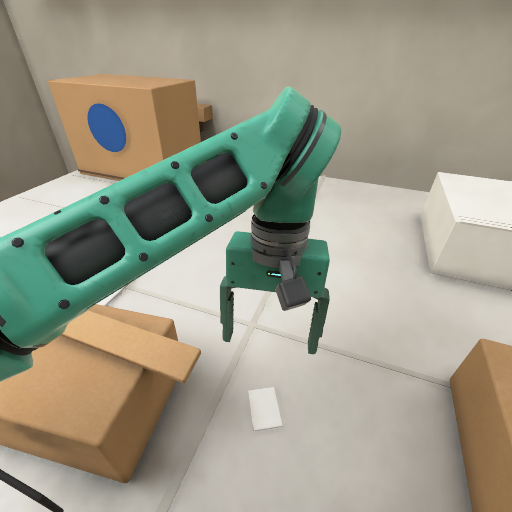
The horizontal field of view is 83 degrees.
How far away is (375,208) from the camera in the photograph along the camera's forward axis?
1.134 metres

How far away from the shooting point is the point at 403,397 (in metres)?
0.534

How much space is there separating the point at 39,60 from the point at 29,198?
134.4cm

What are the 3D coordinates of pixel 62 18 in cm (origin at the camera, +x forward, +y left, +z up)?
(164.8, 109.7, 134.7)

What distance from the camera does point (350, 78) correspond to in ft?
4.382

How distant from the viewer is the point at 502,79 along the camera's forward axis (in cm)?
116.3

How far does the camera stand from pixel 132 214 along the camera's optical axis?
7.90 inches

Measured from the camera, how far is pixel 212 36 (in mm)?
1436

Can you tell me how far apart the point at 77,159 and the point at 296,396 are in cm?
135.0

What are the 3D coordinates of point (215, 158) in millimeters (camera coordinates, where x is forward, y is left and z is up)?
(233, 32, 78)

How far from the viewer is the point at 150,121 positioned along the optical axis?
1.064 metres

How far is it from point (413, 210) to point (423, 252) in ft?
0.958

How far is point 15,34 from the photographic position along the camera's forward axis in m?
1.805

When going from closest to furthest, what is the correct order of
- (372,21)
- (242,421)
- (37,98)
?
(242,421) → (372,21) → (37,98)

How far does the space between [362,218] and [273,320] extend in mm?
601

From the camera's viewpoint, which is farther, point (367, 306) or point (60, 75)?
point (60, 75)

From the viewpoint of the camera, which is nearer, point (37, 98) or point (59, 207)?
point (59, 207)

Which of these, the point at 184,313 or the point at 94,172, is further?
the point at 94,172

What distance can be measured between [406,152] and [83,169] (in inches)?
60.21

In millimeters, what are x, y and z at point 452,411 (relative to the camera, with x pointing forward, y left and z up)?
(515, -348, -276)

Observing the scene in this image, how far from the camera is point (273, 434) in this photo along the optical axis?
480 mm

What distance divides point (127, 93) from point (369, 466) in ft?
4.092

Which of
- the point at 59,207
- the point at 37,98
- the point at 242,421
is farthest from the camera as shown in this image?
the point at 37,98
